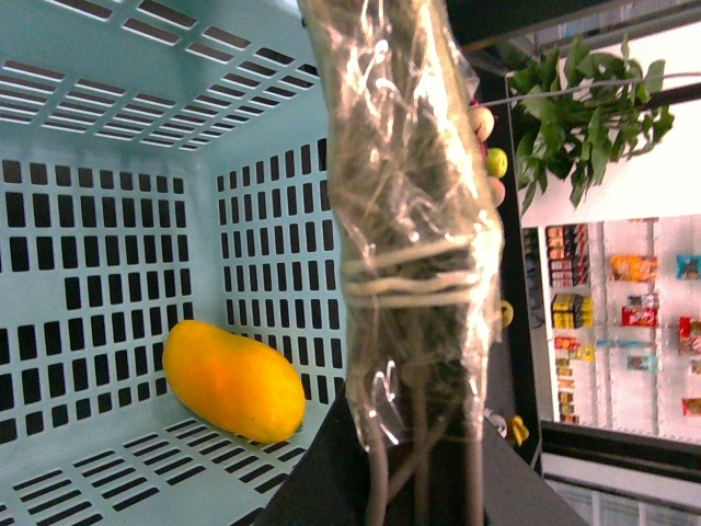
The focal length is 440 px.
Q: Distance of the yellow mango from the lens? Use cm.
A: 30.5
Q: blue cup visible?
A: no
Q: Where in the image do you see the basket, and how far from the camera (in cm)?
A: <98, 220>, 30.9 cm
